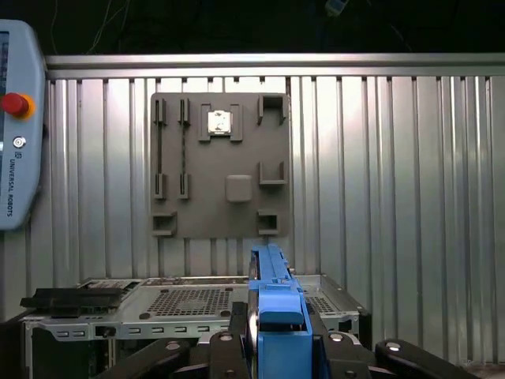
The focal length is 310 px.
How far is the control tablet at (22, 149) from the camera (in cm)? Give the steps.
True size ≈ 28.2 cm
Opposite edges: (22, 21), (22, 223)
Size in pixels = 223 - 21 = 202 px
Distance from the camera = focal length × true size / size in pixels = 310 × 28.2 / 202 = 43.3 cm
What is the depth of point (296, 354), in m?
0.12
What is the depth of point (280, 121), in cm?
46.5
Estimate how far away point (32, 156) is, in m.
0.43
